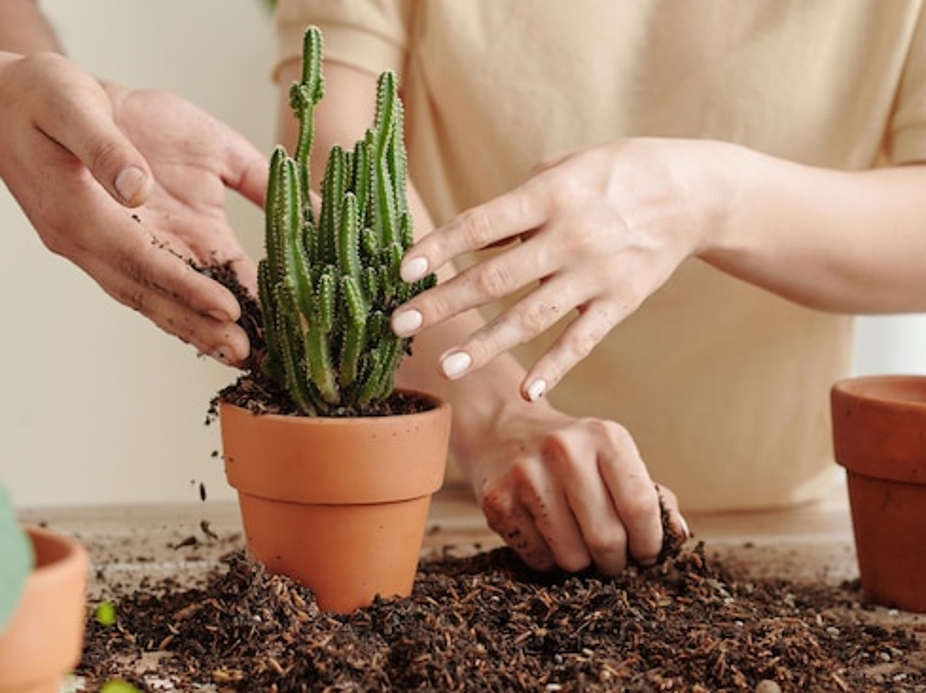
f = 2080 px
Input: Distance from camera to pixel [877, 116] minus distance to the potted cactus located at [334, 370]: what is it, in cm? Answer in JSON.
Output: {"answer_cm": 39.7}
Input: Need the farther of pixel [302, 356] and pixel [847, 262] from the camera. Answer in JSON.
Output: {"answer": "pixel [847, 262]"}
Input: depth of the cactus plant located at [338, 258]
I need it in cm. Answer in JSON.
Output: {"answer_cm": 112.5}
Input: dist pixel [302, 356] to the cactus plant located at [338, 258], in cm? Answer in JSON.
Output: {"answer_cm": 5.7}
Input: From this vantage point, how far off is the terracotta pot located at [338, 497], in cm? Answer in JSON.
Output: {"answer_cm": 110.0}
